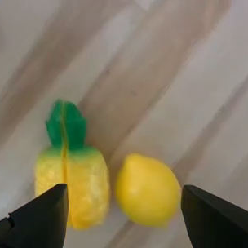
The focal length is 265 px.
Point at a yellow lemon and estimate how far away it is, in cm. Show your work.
Position in the image: (147, 188)
Edge pixels: (139, 223), (157, 160)
Apparent span = √((157 − 139)² + (223 − 160)²) = 66 px
Real span ≈ 5.3 cm
Distance from the camera = focal length × real span / apparent span = 265 × 5.3 / 66 = 21.3 cm
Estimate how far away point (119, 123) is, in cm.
24.2
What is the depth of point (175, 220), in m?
0.292
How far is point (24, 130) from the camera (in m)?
0.226
